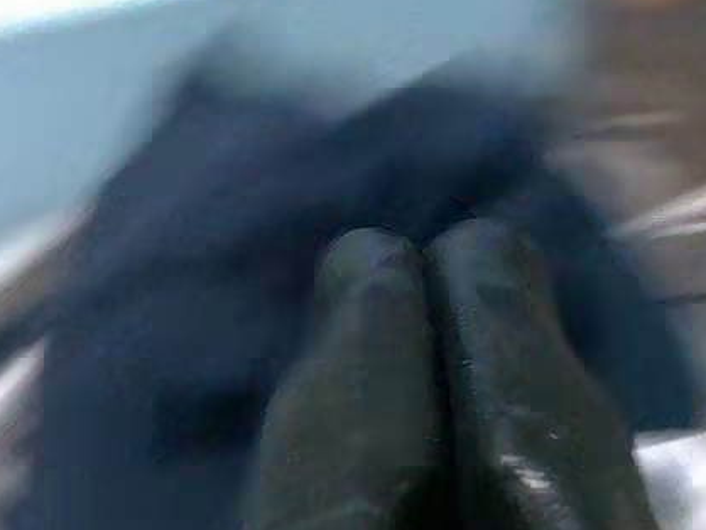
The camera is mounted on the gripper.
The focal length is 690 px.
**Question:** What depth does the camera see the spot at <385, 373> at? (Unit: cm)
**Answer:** 6.3 centimeters

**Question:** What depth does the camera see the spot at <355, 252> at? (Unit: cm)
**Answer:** 8.4 centimeters

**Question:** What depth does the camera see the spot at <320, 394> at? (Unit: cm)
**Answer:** 6.2 centimeters

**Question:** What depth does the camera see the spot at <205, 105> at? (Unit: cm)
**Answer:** 23.4 centimeters

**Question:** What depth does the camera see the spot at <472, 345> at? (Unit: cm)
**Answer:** 6.6 centimeters

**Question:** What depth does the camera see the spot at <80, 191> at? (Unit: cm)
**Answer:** 25.0 centimeters

